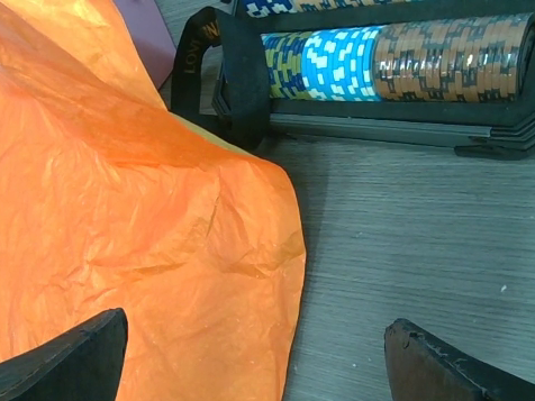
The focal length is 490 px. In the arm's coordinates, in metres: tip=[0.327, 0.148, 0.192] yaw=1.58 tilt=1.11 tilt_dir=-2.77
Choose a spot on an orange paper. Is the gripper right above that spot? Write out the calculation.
Orange paper: at (128, 216)
Going straight down, the gripper lands at: (428, 326)
Error right in the picture ≈ -0.266 m
Error up in the picture ≈ 0.098 m
Picture right, in the arm's axes = (cos(yaw), sin(yaw)) = (cos(1.58), sin(1.58)) = (-0.009, 1.000)
Picture up, in the arm's axes = (-sin(yaw), cos(yaw)) = (-1.000, -0.009)
Move = error right * picture right + error up * picture up = -0.266 * (-0.009, 1.000) + 0.098 * (-1.000, -0.009) = (-0.096, -0.267) m
Goal = tip + move = (0.327, 0.148) + (-0.096, -0.267) = (0.231, -0.119) m
Length of the move = sqrt((-0.096)^2 + (-0.267)^2) = 0.284 m
Lined up (within 0.02 m)? 0.284 >= 0.02, so no
